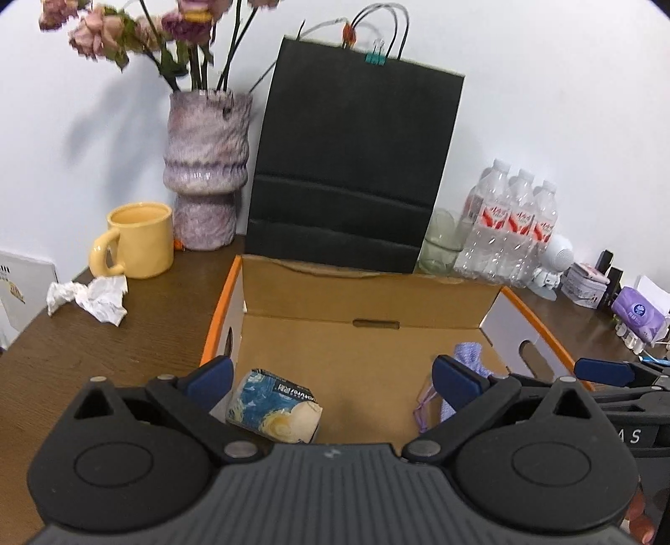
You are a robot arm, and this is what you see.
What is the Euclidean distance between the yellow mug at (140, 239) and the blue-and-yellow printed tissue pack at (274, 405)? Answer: around 0.268 m
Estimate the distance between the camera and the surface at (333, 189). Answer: around 0.410 m
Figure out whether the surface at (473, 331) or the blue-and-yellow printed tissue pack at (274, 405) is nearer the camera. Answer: the blue-and-yellow printed tissue pack at (274, 405)
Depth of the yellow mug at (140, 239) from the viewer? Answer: around 0.332 m
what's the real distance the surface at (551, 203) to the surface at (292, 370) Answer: around 0.555 m
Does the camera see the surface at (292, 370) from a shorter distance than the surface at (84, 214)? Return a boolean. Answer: true
